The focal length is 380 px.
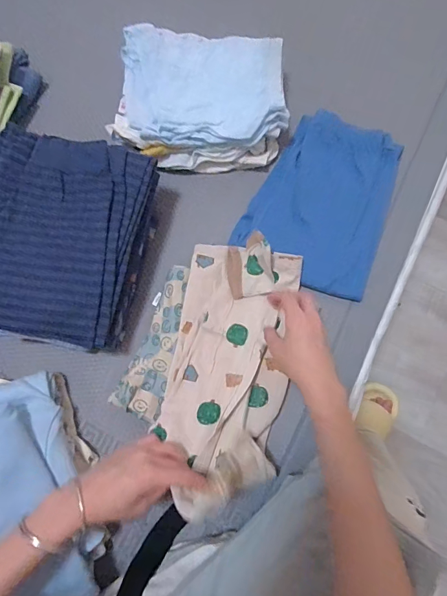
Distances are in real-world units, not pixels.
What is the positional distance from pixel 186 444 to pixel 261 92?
0.494 metres

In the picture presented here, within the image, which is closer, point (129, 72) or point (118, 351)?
point (118, 351)

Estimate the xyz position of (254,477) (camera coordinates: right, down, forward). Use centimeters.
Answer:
(3.6, 20.9, 43.8)

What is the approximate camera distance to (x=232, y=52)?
589 mm

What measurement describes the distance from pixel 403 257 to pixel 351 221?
0.321ft

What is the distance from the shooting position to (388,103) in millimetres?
646

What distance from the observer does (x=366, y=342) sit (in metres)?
0.537

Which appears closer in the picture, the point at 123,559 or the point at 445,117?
the point at 123,559

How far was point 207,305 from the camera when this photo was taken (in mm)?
522

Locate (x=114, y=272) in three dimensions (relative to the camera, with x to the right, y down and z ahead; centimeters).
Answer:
(-13.2, -3.1, 46.6)

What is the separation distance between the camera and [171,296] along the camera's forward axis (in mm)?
527

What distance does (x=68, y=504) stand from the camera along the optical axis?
1.200ft

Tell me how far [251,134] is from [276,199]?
0.097m

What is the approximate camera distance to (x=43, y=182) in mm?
486

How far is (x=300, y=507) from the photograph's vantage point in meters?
0.386

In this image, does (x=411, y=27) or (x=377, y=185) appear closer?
(x=377, y=185)

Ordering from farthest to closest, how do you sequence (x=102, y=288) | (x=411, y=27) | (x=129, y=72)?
1. (x=411, y=27)
2. (x=129, y=72)
3. (x=102, y=288)

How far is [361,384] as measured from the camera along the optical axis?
53.1 cm

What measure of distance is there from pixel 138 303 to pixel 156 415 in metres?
0.161

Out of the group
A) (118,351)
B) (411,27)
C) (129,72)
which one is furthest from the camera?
(411,27)

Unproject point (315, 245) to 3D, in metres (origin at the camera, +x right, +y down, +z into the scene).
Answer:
(0.134, -0.076, 0.557)

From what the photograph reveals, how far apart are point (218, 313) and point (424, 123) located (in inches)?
18.37

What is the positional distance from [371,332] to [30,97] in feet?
2.094
